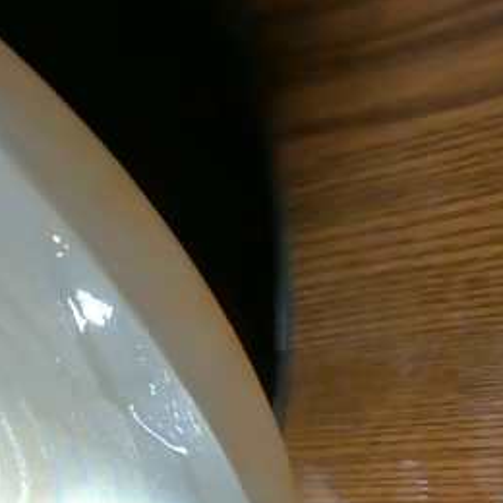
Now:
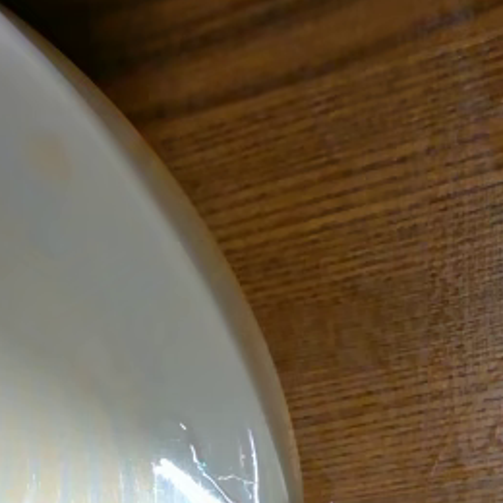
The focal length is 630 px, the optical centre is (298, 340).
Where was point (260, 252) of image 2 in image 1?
[461, 270]
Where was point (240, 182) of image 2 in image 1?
[450, 194]
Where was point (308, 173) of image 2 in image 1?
out of view
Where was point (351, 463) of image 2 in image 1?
out of view
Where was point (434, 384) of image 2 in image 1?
out of view
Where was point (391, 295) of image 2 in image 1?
out of view
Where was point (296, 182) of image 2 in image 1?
out of view
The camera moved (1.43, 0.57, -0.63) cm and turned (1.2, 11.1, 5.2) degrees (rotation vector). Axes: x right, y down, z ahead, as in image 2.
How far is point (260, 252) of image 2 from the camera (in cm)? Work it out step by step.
Match in image 1: (461, 270)
Lens distortion: small
With the camera's turn undone = (461, 270) rotated by (-1.2, -11.1, -5.2) degrees = (329, 277)
Shift in x = 329 - 260 = 69 px
Pixels from centre = 329 - 298 = 31 px
Depth = (focal length * move right - pixels from centre * move ahead) / shift = (630 * 1.43 - 31 * (-0.63)) / 69 = (900.9 - (-19.53)) / 69 = 920.43 / 69 = 13.3 cm
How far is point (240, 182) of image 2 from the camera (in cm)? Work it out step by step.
Match in image 1: (450, 194)
Lens distortion: small
With the camera's turn undone = (450, 194) rotated by (-1.2, -11.1, -5.2) degrees = (312, 204)
Shift in x = 312 - 240 = 72 px
Pixels from centre = 312 - 298 = 14 px
Depth = (focal length * move right - pixels from centre * move ahead) / shift = (630 * 1.43 - 14 * (-0.63)) / 72 = (900.9 - (-8.82)) / 72 = 909.72 / 72 = 12.6 cm
